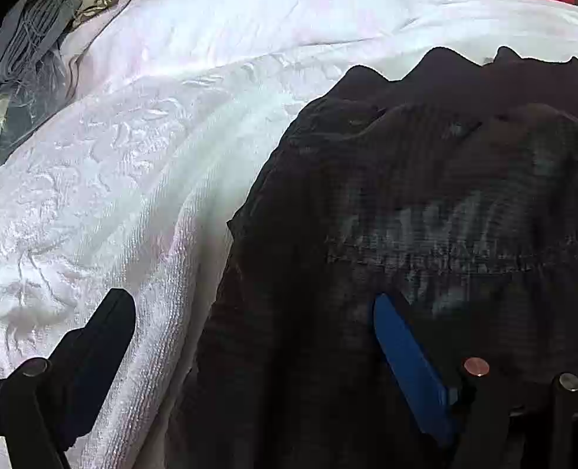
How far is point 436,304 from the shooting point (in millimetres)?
120

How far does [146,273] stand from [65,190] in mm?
148

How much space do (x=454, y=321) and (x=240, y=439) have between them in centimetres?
7.9

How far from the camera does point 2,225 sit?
0.265 meters

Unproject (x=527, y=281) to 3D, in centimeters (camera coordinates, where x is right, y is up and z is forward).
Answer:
(8.9, -2.0, 11.3)

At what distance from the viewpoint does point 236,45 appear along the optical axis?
14.86 inches

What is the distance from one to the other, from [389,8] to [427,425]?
434 millimetres

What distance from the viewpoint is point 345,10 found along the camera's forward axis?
35.9 centimetres

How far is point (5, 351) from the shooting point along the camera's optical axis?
0.584 feet

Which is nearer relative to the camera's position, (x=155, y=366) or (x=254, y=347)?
(x=254, y=347)

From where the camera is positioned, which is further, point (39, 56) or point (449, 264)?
point (39, 56)

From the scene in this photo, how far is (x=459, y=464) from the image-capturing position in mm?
50

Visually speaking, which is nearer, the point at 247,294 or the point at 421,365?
the point at 421,365

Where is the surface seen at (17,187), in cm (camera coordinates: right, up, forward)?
(-28.0, 4.2, 29.8)

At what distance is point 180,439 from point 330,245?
0.087 meters

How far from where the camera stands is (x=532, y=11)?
358 millimetres

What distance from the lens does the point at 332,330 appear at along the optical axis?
122 mm
